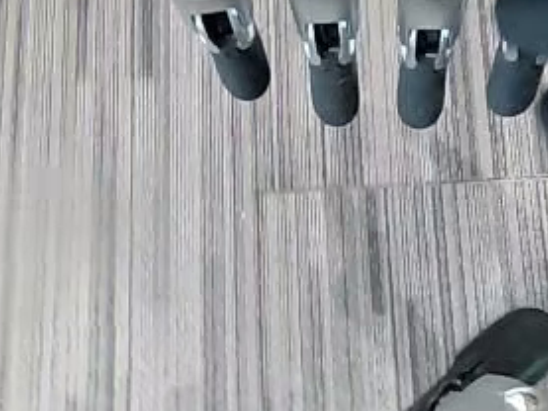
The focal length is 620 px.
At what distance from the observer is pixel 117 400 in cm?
60.2

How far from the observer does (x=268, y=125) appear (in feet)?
2.05

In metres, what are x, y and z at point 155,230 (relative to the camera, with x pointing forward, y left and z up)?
(0.625, 0.109, -0.023)

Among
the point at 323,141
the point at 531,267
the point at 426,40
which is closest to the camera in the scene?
the point at 426,40

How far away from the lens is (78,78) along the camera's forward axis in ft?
2.19

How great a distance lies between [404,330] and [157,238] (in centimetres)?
25.2

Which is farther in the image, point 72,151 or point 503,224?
point 72,151

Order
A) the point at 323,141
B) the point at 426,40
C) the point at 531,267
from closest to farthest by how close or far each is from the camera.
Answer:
the point at 426,40 → the point at 531,267 → the point at 323,141

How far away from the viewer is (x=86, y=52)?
2.204 ft

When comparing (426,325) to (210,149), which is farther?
(210,149)

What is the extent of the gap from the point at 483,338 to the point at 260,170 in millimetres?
268

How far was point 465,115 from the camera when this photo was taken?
594 mm

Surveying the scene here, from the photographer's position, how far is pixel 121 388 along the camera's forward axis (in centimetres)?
60.4

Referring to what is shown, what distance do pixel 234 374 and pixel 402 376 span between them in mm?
155

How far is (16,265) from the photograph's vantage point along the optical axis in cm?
64.2

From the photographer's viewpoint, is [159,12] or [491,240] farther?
[159,12]

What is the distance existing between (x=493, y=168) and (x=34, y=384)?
1.549ft

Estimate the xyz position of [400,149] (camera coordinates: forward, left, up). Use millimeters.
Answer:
(600, -125, 56)

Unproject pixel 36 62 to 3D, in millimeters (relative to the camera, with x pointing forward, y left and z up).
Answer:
(679, 231, 144)

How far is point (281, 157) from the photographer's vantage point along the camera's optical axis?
24.31 inches

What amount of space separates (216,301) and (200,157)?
14.2cm

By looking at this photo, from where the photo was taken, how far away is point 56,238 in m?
0.64

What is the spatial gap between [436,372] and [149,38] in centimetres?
43.7
